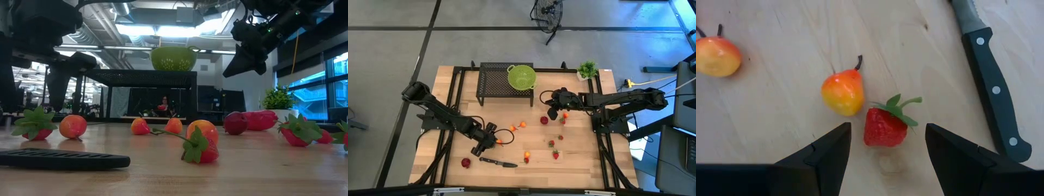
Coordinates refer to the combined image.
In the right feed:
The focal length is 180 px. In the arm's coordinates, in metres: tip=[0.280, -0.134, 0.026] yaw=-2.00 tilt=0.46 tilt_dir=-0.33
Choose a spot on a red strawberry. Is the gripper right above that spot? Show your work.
Red strawberry: at (885, 126)
Spot straight below the gripper: (887, 129)
Error right in the image ≈ -0.002 m
Error up in the image ≈ 0.001 m
Image right, in the arm's axes = (cos(yaw), sin(yaw)) = (cos(-2.00), sin(-2.00)) = (-0.416, -0.909)
Image up, in the arm's axes = (-sin(yaw), cos(yaw)) = (0.909, -0.416)
Move = error right * image right + error up * image up = -0.002 * (-0.416, -0.909) + 0.001 * (0.909, -0.416) = (0.002, 0.001) m
New position = tip + move = (0.280, -0.134) + (0.002, 0.001) = (0.282, -0.133) m
Distance to move = sqrt(0.002^2 + 0.001^2) = 0.002 m
Lined up (within 0.02 m)? 0.002 < 0.02, so yes
